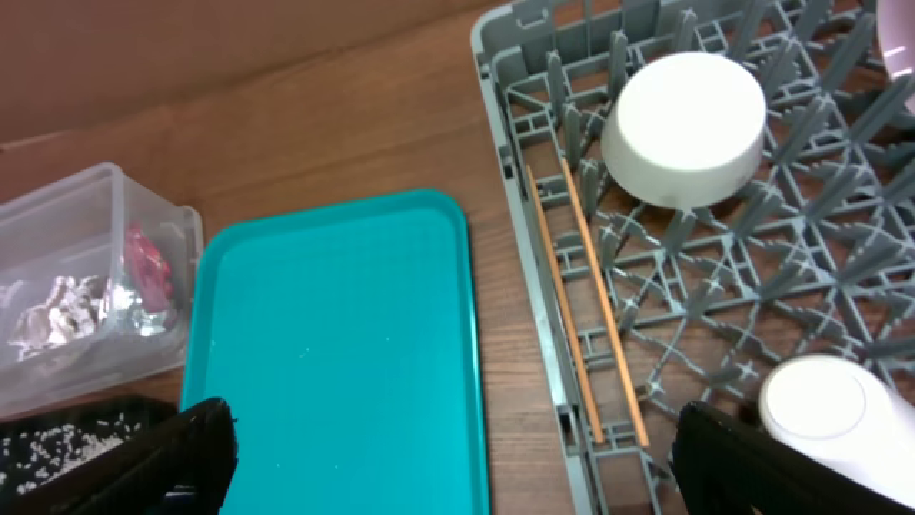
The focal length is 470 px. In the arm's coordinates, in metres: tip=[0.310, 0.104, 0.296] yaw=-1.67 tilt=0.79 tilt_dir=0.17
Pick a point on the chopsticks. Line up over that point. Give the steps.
Chopsticks: at (602, 298)
Going straight down, the gripper lands at: (550, 415)
Offset right in the image ≈ 0.048 m
Offset up in the image ≈ 0.088 m
Image right, in the arm's axes = (cos(yaw), sin(yaw)) = (cos(-1.67), sin(-1.67)) = (-0.099, -0.995)
Image up, in the arm's axes = (-sin(yaw), cos(yaw)) = (0.995, -0.099)
Move = offset right · image right + offset up · image up = 0.048 · (-0.099, -0.995) + 0.088 · (0.995, -0.099) = (0.083, -0.056) m
Goal = tip + move = (0.310, 0.104) + (0.083, -0.056) = (0.393, 0.048) m
Length of the move = √(0.083² + (-0.056)²) = 0.100 m
Lined up before the move (within 0.02 m)? 0.100 ≥ 0.02, so no
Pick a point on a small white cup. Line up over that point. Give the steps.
Small white cup: at (819, 415)
Going straight down, the gripper lands at: (550, 415)
Offset right in the image ≈ 0.144 m
Offset up in the image ≈ 0.001 m
Image right, in the arm's axes = (cos(yaw), sin(yaw)) = (cos(-1.67), sin(-1.67)) = (-0.099, -0.995)
Image up, in the arm's axes = (-sin(yaw), cos(yaw)) = (0.995, -0.099)
Move = offset right · image right + offset up · image up = 0.144 · (-0.099, -0.995) + 0.001 · (0.995, -0.099) = (-0.013, -0.143) m
Goal = tip + move = (0.310, 0.104) + (-0.013, -0.143) = (0.297, -0.039) m
Length of the move = √((-0.013)² + (-0.143)²) = 0.144 m
Lined up before the move (within 0.02 m)? 0.144 ≥ 0.02, so no
